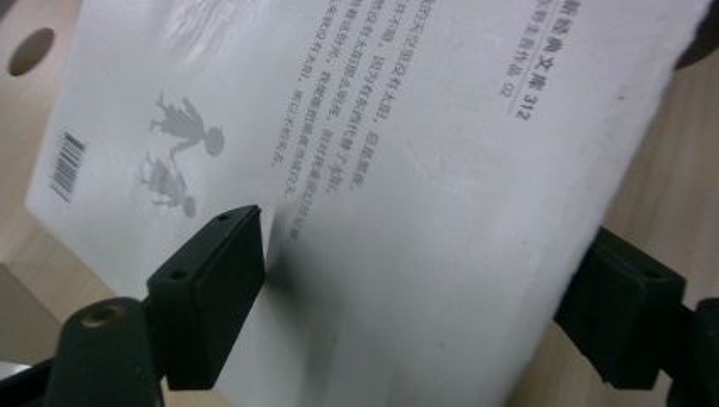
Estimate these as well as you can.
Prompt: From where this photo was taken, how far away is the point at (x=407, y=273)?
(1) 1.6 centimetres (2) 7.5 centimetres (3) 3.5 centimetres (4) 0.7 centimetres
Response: 2

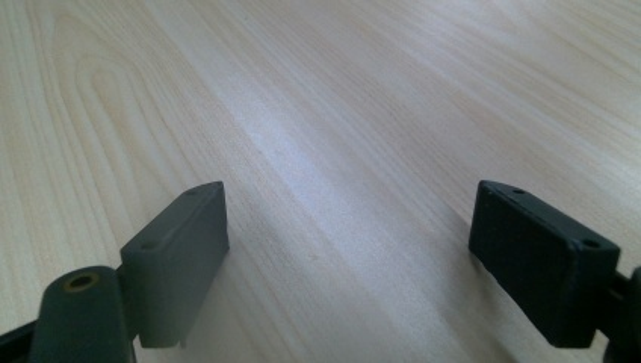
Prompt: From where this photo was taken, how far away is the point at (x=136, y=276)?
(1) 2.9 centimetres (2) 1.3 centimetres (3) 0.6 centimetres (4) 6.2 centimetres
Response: 4

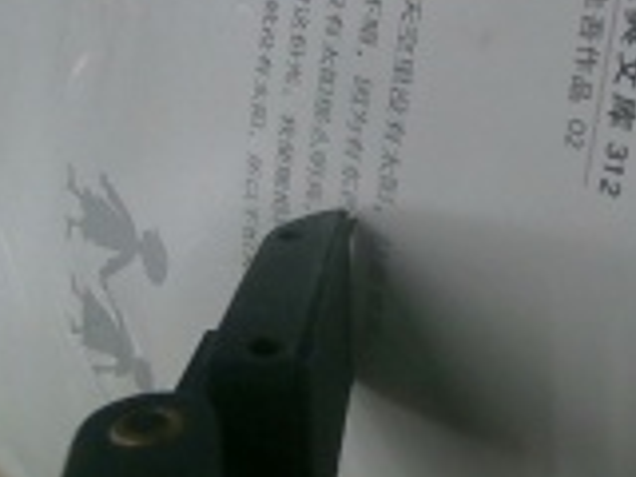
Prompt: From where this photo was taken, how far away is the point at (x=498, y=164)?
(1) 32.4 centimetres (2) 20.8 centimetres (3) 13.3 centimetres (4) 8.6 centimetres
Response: 4

